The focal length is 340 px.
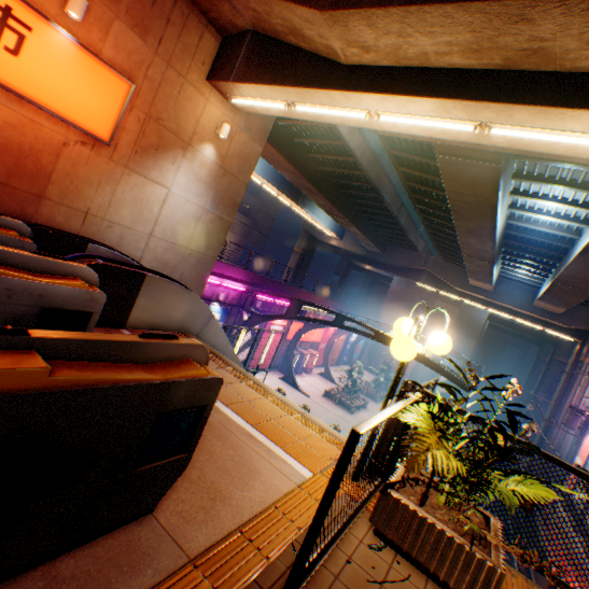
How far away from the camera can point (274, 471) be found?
12.1 ft

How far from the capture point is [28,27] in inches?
255

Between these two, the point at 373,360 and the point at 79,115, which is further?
the point at 373,360

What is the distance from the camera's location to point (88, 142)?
324 inches

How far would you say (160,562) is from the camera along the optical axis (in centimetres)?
224

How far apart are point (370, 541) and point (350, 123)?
29.1ft

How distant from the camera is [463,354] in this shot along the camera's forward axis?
42014mm

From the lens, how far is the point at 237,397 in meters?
5.04

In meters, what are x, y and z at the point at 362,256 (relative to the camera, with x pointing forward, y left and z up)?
(40.74, -8.08, 4.60)

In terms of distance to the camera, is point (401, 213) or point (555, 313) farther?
point (555, 313)

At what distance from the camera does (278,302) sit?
2391cm

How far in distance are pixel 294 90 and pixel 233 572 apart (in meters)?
9.26

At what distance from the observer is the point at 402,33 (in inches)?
241

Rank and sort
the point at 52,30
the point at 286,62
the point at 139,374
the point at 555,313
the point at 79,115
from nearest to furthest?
the point at 139,374, the point at 52,30, the point at 79,115, the point at 286,62, the point at 555,313

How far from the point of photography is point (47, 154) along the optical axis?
7.69 meters

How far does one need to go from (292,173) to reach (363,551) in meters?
20.9

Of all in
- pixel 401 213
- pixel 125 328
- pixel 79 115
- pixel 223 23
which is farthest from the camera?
pixel 401 213

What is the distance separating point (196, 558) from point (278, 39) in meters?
10.6

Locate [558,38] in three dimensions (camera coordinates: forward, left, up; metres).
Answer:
(5.02, -4.00, 3.89)

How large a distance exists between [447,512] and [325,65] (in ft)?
29.0

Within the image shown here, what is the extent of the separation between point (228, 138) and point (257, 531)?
1136 cm

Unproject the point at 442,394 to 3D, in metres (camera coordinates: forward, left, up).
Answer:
(41.78, -17.72, -11.88)

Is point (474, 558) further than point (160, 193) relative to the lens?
No
